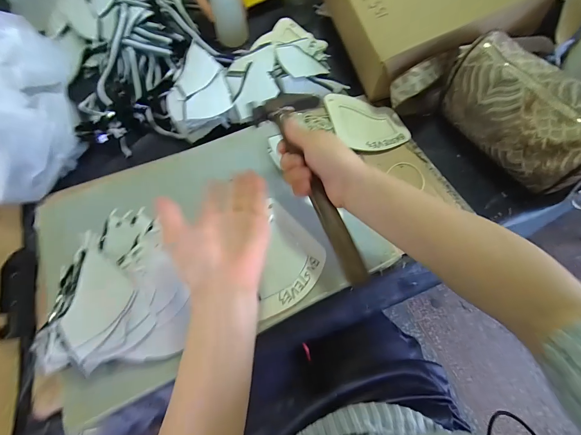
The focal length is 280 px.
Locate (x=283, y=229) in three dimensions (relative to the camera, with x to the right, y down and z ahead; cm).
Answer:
(-0.9, 1.5, 37.2)

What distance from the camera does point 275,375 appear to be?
419 millimetres

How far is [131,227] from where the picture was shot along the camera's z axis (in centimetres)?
35.4

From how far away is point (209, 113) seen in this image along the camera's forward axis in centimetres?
46.1

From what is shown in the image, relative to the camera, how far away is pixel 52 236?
1.210 feet

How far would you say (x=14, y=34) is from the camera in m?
0.365

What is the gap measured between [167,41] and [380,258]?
21.40 inches

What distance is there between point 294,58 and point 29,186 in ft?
1.468

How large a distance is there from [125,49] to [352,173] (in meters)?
0.517

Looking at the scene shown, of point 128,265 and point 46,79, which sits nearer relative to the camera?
point 128,265

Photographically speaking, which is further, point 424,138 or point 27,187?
point 424,138

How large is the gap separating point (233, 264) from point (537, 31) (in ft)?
1.898

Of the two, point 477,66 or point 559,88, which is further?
point 477,66

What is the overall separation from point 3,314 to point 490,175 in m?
0.711

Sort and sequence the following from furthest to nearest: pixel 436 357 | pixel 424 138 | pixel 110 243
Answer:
1. pixel 436 357
2. pixel 424 138
3. pixel 110 243

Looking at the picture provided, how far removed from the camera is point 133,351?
295 millimetres

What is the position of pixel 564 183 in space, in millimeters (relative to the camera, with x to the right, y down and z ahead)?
(371, -46, 386)

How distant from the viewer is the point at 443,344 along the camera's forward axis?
1010 mm

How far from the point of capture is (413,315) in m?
1.057

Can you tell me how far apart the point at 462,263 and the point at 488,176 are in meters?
0.267

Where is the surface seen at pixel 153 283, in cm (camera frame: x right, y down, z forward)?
(-15.1, 7.3, 31.4)

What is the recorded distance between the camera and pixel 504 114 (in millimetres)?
398

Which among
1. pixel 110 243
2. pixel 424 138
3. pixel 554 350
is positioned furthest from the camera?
pixel 424 138
